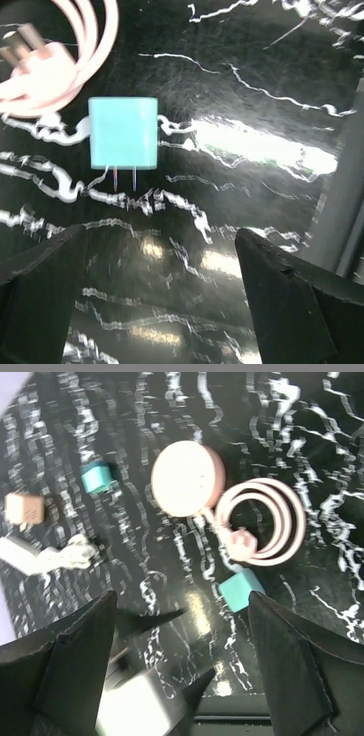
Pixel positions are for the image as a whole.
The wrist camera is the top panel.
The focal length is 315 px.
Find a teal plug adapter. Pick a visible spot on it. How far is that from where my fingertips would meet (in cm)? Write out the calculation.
Where the fingertips would meet: pixel (161, 236), depth ≈ 14.9 cm
Teal plug adapter: pixel (123, 132), depth ≈ 18.9 cm
Forward = object depth − fingertip depth = 18.9 − 14.9 = 4.0 cm
Right of the fingertips ≈ -2.4 cm
Down from the fingertips ≈ -5.8 cm
Total distance = √(forward² + right² + down²) = √(4.0² + (-2.4)² + (-5.8)²) = 7.4 cm
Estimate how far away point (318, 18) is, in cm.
19.9
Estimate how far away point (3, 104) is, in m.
0.199
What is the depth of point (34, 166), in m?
0.222
